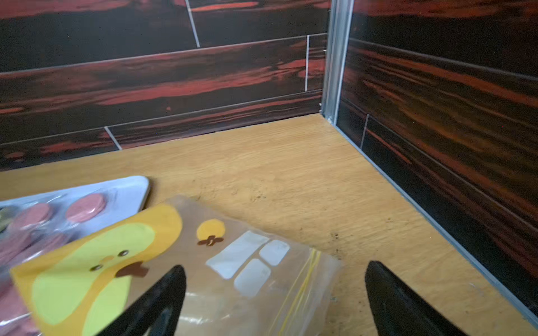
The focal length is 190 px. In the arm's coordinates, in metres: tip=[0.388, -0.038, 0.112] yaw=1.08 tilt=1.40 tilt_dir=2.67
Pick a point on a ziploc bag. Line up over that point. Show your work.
Ziploc bag: at (260, 280)
Going straight down, the gripper lands at: (277, 309)
Offset right in the image ≈ -0.013 m
Offset up in the image ≈ 0.017 m
Image right, in the arm's axes = (cos(yaw), sin(yaw)) = (cos(1.08), sin(1.08)) = (0.471, 0.882)
Image up, in the arm's axes = (-sin(yaw), cos(yaw)) = (-0.882, 0.471)
Move = offset right × image right + offset up × image up = -0.013 × (0.471, 0.882) + 0.017 × (-0.882, 0.471) = (-0.021, -0.003) m
Target = tip + move = (0.388, -0.038) + (-0.021, -0.003) = (0.367, -0.041) m
Length of the move = √((-0.021)² + (-0.003)²) = 0.021 m
Lined up before moving (within 0.02 m)? 0.021 ≥ 0.02, so no
